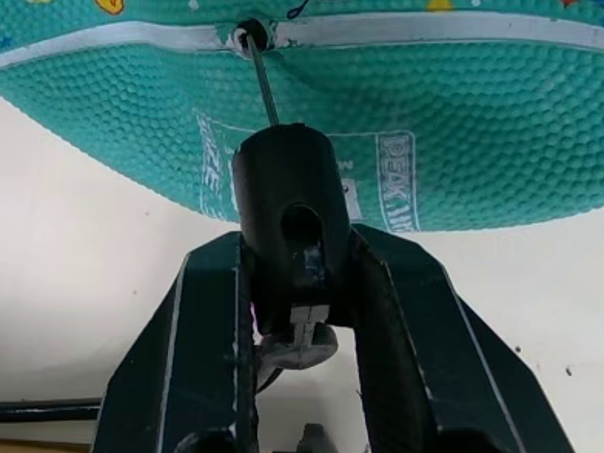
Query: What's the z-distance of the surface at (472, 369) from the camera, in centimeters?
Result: 6.9 centimeters
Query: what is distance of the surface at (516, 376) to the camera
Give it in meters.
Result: 0.070 meters
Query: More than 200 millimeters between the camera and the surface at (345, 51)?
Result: no
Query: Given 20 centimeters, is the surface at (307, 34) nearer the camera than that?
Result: yes
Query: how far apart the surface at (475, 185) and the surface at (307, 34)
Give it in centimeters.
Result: 4.4 centimeters
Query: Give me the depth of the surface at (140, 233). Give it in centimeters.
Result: 21.7 centimeters
